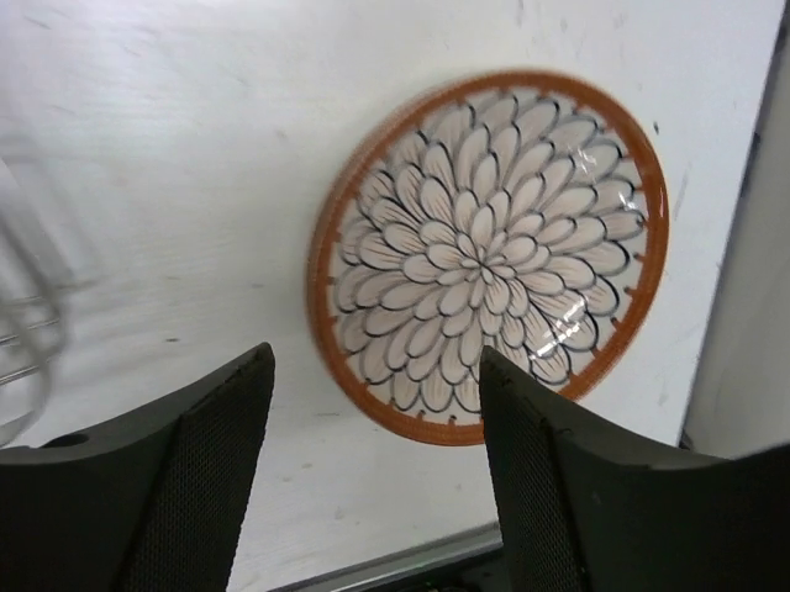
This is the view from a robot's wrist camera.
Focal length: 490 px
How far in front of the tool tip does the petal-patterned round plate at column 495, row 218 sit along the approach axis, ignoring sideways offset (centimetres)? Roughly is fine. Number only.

13

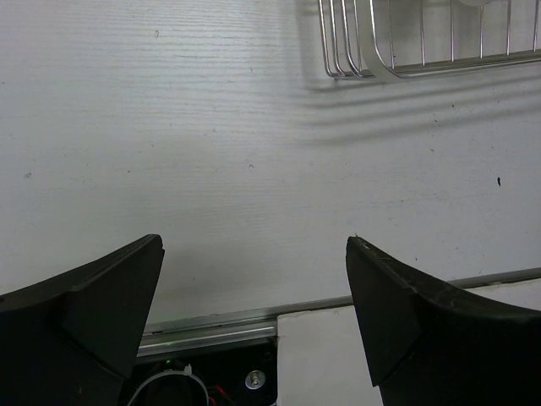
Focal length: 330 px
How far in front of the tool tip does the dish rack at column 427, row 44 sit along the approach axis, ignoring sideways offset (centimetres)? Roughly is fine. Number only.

22

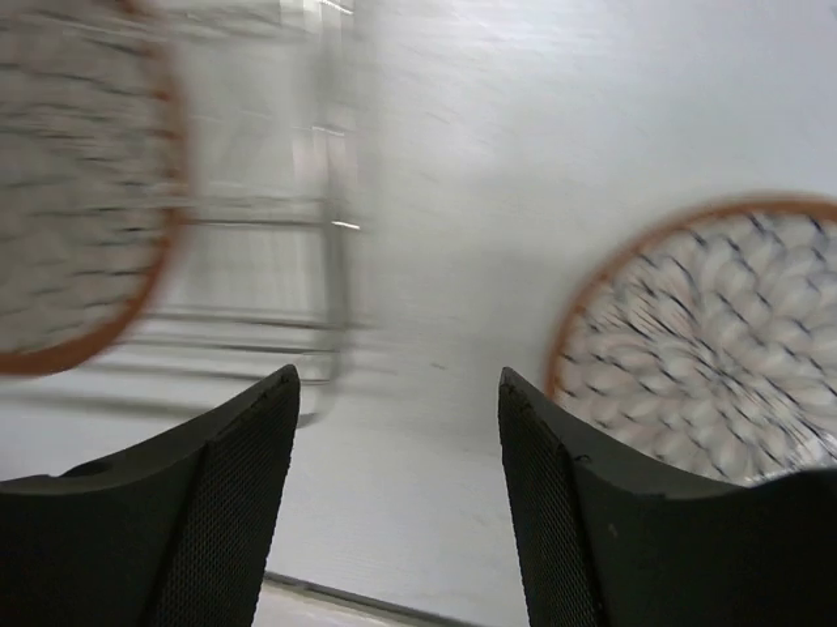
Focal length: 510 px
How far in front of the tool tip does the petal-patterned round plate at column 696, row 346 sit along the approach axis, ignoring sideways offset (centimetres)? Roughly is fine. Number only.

9

